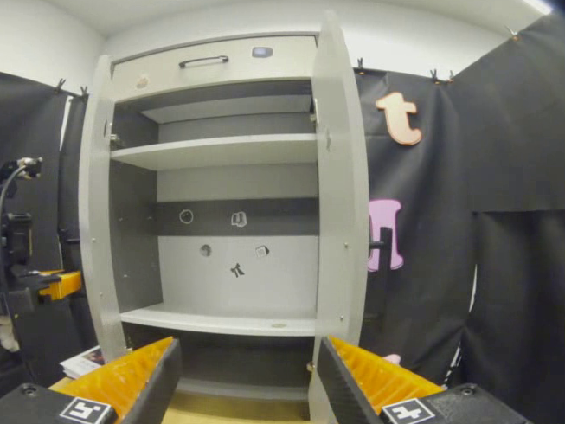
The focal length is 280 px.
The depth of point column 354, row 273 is 28.6 centimeters.
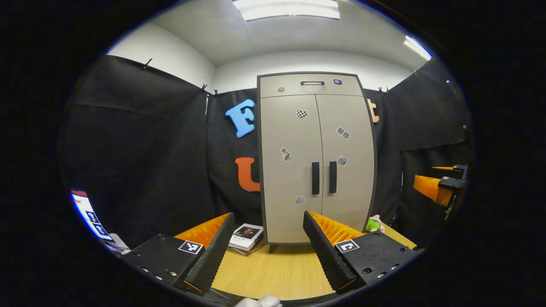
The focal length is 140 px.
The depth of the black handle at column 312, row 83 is 54.5 centimeters.
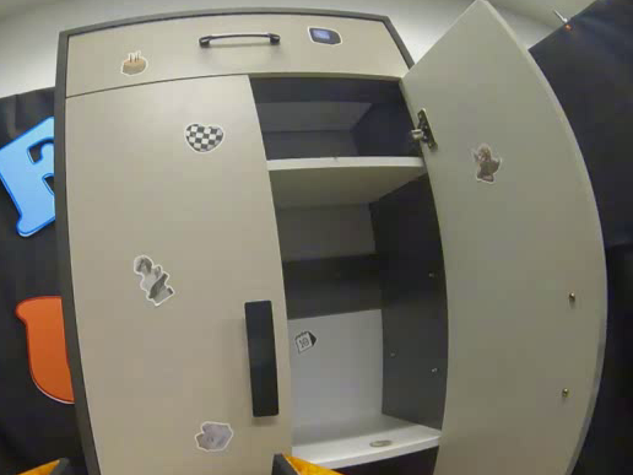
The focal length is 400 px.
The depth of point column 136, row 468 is 36.5 centimeters.
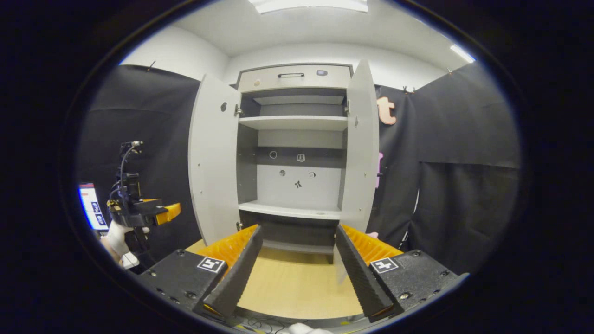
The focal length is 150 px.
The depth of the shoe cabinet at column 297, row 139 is 90.6 centimeters.
